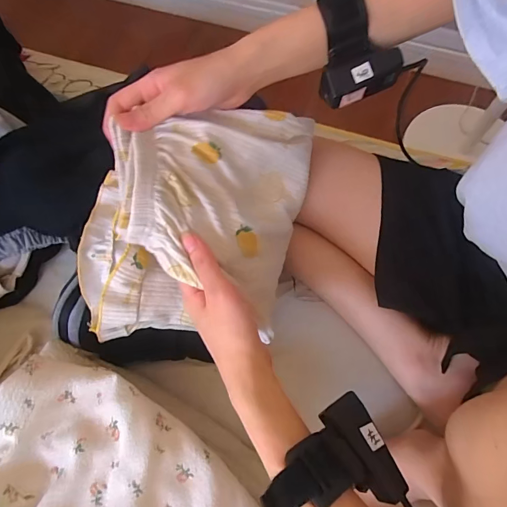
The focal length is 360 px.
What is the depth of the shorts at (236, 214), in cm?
33.9
